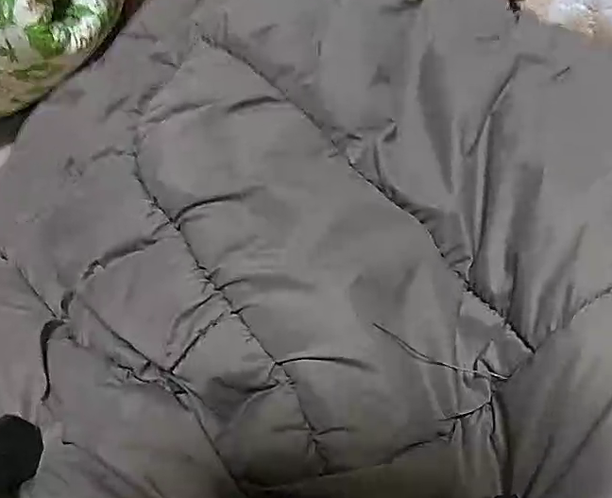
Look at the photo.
The point at (27, 35) appears at a camera distance of 39.3 cm.
The camera sees the point at (353, 368) at a depth of 11.3 cm.
The range from the camera to the point at (513, 107) is 13.4 cm.
Compared with the point at (329, 449), the point at (546, 16) is farther from the lens by 23.7 cm.
When the point at (22, 297) and the point at (190, 9) are compared by distance to the camera, the closer is the point at (22, 297).
The point at (190, 9) lies at a distance from the point at (353, 368) of about 14.9 cm.
Measured point to point, the point at (329, 449) and the point at (546, 16) are 34.5 cm apart.
